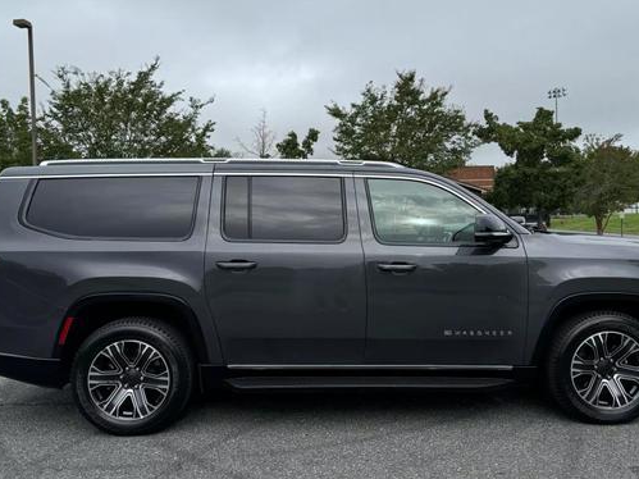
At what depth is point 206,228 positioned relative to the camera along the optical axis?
3962 millimetres

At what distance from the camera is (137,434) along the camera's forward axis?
3904 millimetres

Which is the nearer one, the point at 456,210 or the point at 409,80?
the point at 456,210

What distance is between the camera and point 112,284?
12.6 feet

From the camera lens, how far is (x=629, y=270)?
3.86 m

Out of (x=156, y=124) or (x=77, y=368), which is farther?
(x=156, y=124)

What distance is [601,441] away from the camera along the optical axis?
12.0 ft

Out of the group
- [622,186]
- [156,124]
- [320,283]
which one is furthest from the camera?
[622,186]

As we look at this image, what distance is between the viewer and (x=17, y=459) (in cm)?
357

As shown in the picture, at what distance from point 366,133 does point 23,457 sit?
21.0 metres

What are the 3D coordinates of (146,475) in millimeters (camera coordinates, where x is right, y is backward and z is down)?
(-1005, -3302, 1375)

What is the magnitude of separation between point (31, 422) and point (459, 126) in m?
21.6

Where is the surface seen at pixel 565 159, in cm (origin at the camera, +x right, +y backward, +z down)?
(1290, -2868, -420)

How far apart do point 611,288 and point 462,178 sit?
45.7 metres

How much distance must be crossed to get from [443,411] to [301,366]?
118cm

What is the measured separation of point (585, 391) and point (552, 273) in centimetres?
89

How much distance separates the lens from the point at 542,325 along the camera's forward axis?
387cm

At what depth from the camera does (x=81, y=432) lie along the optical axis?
4006 millimetres

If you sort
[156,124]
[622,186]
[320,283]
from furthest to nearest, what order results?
[622,186] → [156,124] → [320,283]

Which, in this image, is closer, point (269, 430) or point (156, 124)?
point (269, 430)

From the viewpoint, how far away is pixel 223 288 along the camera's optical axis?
385 cm

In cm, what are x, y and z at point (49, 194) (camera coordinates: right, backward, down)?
(-196, -407, -33)

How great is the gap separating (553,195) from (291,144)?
45.9 ft
